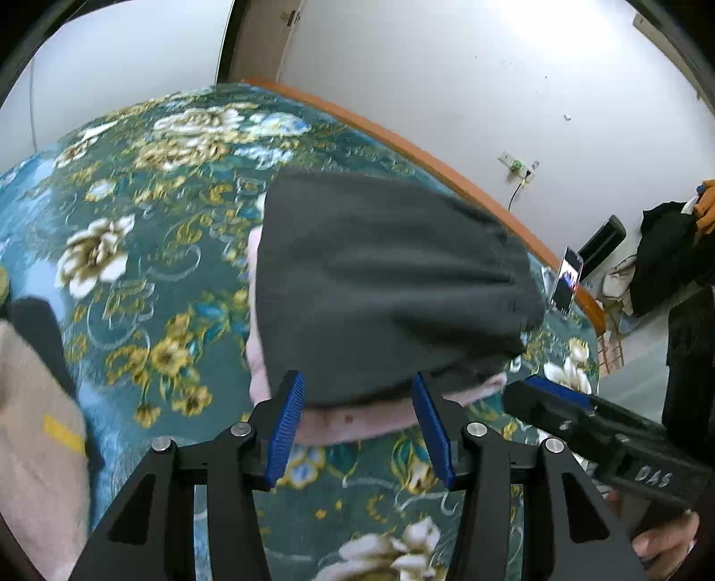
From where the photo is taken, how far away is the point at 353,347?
0.474 ft

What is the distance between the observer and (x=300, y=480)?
0.216m

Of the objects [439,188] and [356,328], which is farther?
[439,188]

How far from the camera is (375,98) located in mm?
1570

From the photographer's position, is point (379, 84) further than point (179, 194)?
Yes

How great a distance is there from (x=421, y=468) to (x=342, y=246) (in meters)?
0.239

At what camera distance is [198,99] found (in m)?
0.653

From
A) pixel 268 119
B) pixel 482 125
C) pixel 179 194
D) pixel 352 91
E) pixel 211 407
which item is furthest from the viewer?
pixel 352 91

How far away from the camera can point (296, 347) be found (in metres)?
0.139

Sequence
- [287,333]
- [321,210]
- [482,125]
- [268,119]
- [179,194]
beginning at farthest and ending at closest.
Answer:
[482,125] → [268,119] → [179,194] → [321,210] → [287,333]

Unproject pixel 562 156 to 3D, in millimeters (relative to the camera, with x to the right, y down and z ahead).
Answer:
(1223, -885, 1105)

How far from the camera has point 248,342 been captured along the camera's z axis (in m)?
0.241

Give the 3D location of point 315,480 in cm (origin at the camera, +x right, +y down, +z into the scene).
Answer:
(-3.9, 16.5, 22.0)

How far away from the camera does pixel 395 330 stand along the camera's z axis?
0.505 ft

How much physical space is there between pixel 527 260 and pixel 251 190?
0.428 m

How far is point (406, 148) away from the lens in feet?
2.397

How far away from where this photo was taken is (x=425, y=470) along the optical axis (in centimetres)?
25.1

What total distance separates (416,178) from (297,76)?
2149 mm

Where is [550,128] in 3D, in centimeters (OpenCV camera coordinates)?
(113.6, -103.5, 105.7)

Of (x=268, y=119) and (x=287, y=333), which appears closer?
(x=287, y=333)

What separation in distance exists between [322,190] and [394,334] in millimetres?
120

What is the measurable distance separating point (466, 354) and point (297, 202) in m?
0.166
